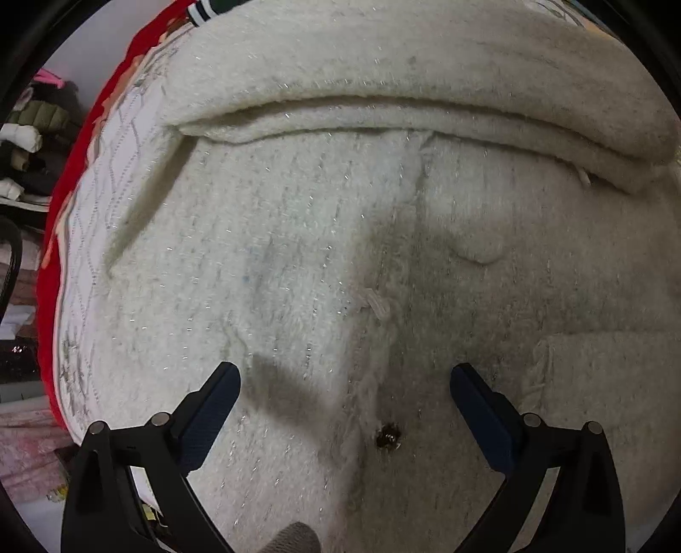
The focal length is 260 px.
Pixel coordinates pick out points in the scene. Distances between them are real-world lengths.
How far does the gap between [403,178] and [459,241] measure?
1.99 inches

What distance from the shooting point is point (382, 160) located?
0.149 m

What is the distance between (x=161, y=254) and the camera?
0.593 feet

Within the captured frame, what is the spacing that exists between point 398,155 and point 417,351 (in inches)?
4.65

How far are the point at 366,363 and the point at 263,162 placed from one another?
15.5 centimetres

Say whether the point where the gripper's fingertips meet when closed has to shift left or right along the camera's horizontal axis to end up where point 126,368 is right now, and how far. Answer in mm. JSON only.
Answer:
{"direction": "left", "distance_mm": 204}

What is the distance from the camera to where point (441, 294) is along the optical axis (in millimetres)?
139

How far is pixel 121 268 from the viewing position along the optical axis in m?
0.191

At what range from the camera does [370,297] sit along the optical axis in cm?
14.2

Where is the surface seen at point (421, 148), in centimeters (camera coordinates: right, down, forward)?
(4.9, -9.1, 14.7)

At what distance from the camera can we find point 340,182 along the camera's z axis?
154mm

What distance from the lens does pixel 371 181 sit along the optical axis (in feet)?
0.490

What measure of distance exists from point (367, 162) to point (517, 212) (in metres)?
0.102

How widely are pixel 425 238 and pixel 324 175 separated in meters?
0.076

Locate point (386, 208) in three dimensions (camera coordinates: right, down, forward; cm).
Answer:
(2.4, -4.6, 14.5)

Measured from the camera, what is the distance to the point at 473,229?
139 millimetres

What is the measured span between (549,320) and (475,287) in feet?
0.177

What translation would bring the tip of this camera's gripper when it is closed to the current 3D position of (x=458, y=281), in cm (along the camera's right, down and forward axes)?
(6.4, -3.9, 0.8)

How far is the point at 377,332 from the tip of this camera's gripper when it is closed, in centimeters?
2.2

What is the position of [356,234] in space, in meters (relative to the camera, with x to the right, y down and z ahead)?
(0.006, -0.031, 0.148)

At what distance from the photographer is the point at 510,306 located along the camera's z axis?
129mm
